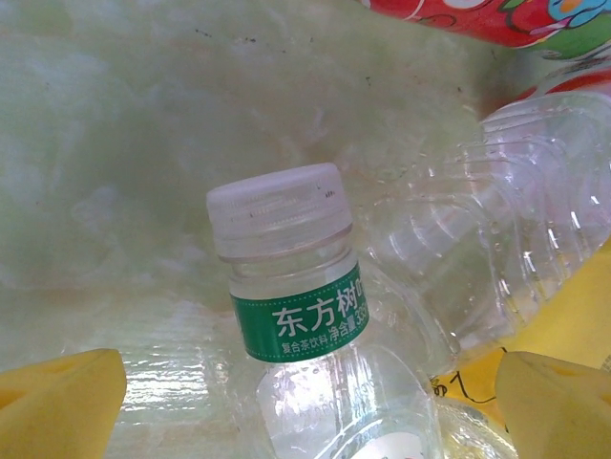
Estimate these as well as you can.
Depth check: which is nearer the camera, the white-capped bottle located at (286, 287) or the surface at (198, 400)? I'd say the white-capped bottle located at (286, 287).
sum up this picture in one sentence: A clear plastic bottle is on a glossy pale green marbled surface, with other clear plastic and colorful packaging to its right and yellow gripper fingertips at the edges.
What's the distance to the surface at (498, 314) from the camera position? I'd say 12.8 centimetres.
The surface at (412, 157) and the surface at (204, 254): which one is nearer to the camera? The surface at (204, 254), it seems.
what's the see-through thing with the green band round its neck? a plastic drink bottle
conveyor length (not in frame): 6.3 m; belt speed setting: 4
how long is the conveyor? 6.3 m
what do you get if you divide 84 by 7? 84 divided by 7 is 12.
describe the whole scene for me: The wrist camera looks at a shiny, pale green marbled surface with a clear bottle in the middle. Ribbed clear plastic and something yellow with dark markings are on the right, and a red item with cartoon-style print is at the top right. Yellow gripper tips come in from the lower left and right.
How far from the camera would you say the surface at (600, 116) is? The depth is 13.6 centimetres.
